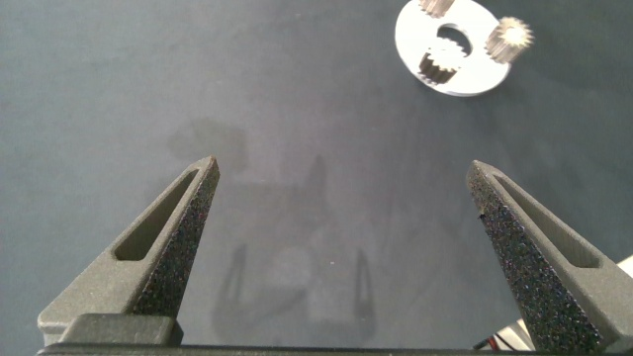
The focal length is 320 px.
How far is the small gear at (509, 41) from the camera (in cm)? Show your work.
True size ≈ 3.4 cm
Endpoints: (496, 28), (521, 53)
Apparent size = sqrt((521 - 496)^2 + (53 - 28)^2) = 35 px
Distance from the camera = focal length * true size / apparent size = 320 * 3.4 / 35 = 31.1 cm
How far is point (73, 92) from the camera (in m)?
0.264
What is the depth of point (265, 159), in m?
0.273
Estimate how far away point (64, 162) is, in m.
0.247
